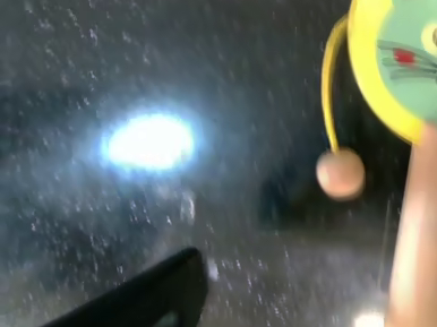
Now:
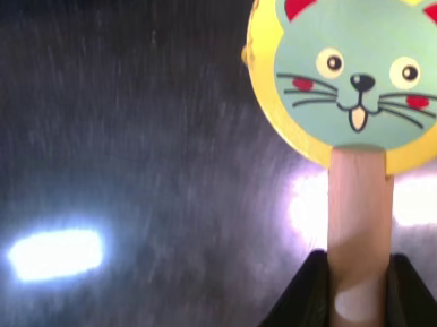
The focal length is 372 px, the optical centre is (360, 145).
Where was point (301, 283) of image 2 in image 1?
on the gripper
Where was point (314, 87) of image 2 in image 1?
moved
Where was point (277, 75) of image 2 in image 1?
moved
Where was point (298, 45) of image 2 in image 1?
moved
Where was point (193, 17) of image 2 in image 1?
out of view
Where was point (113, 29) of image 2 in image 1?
out of view
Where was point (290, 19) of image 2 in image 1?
moved
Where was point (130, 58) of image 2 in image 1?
out of view
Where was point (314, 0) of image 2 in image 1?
moved
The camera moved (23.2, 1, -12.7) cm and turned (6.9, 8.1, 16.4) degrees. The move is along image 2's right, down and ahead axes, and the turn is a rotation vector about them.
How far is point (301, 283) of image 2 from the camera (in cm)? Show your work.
In image 1: it moves with the camera, so can't triangulate
Depth by eye ~ 7.7 cm
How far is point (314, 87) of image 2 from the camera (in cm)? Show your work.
In image 1: it moved, so can't triangulate
Depth by eye ~ 7.4 cm
